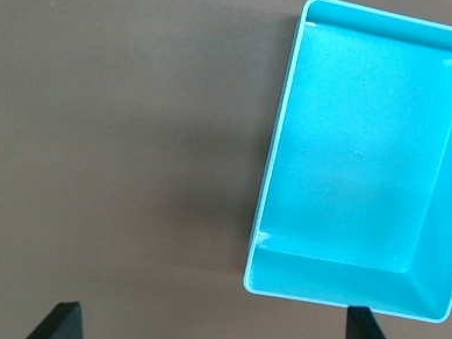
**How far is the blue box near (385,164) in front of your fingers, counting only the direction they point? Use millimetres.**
about 406 millimetres

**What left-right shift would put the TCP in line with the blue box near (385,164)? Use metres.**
0.188 metres to the right

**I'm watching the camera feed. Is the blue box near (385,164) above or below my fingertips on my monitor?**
above

